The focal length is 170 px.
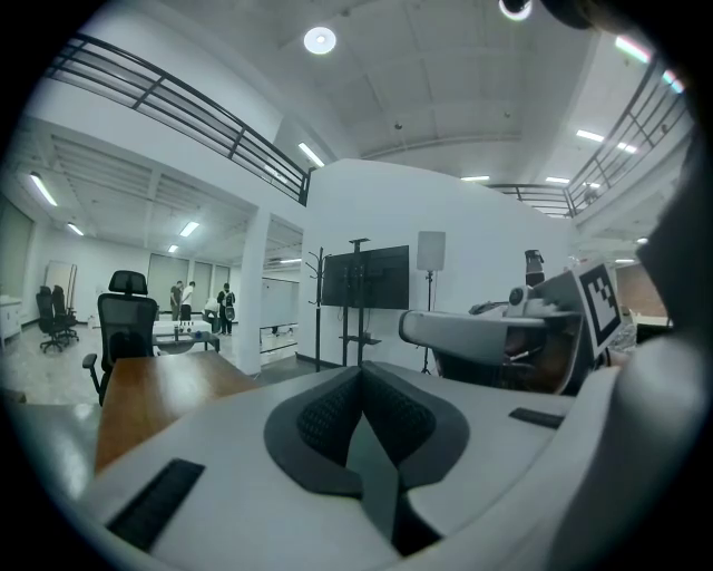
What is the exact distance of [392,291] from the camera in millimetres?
1761

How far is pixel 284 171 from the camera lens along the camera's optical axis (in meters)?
2.722

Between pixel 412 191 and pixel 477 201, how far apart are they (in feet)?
2.916

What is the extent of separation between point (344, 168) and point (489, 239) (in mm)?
2575

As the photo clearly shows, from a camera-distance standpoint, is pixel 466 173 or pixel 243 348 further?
pixel 466 173

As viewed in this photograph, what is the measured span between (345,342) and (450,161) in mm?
6715

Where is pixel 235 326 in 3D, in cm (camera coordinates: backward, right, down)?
(-477.6, -406.9, 140.9)

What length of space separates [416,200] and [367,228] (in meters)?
0.796

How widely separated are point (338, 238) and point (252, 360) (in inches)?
84.64

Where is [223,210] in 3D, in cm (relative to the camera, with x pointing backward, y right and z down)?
(-233.9, -235.9, -129.0)

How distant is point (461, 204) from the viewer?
73.86 inches

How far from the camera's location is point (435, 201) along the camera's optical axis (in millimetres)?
2017

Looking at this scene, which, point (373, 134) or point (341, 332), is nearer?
point (341, 332)

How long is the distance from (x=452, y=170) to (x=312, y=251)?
6173 millimetres

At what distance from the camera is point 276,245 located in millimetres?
4304

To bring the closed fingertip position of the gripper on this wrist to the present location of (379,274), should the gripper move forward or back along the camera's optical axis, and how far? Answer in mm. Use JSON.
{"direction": "forward", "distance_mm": 1694}

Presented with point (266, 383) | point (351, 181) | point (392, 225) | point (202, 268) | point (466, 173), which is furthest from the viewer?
point (466, 173)

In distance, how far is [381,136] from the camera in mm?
4204

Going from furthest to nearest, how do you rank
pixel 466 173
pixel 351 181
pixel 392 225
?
pixel 466 173 → pixel 351 181 → pixel 392 225

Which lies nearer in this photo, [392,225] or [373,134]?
[392,225]

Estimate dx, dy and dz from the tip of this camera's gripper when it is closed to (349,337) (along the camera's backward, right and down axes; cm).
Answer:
(-175.8, -11.1, 56.0)

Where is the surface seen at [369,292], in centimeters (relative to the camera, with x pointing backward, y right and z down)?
(-187.9, 12.4, 10.0)

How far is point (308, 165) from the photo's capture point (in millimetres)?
4535

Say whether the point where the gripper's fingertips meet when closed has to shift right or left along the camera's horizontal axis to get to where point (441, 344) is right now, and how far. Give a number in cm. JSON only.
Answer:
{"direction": "right", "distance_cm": 4.7}

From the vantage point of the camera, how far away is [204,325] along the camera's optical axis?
119.06 inches

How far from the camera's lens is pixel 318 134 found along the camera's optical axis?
3.065m

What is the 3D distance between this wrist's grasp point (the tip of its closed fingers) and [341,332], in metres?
2.306
